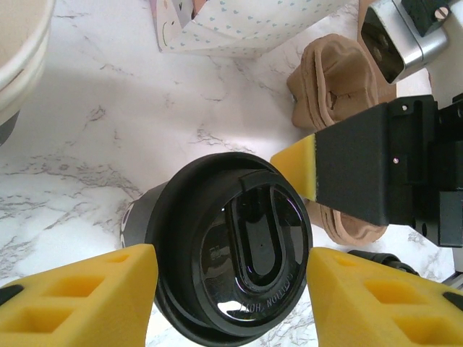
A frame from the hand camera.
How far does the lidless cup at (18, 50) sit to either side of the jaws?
My estimate is 0.049 meters to the left.
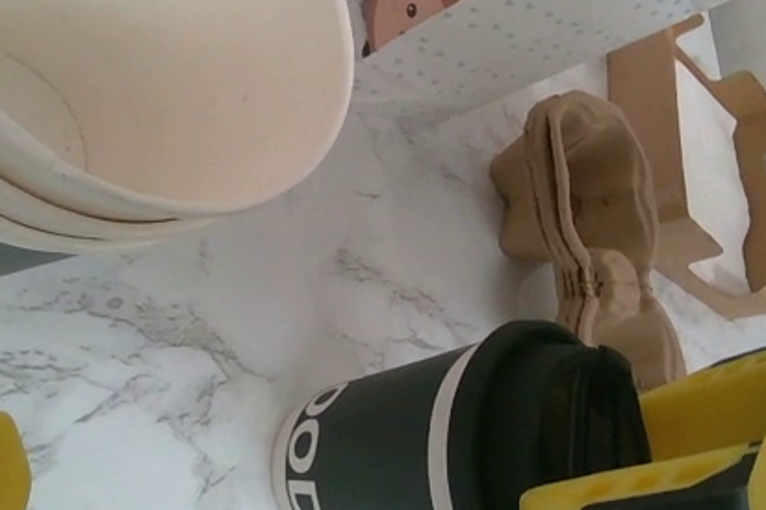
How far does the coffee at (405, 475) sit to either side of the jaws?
My estimate is 0.004 meters to the right.
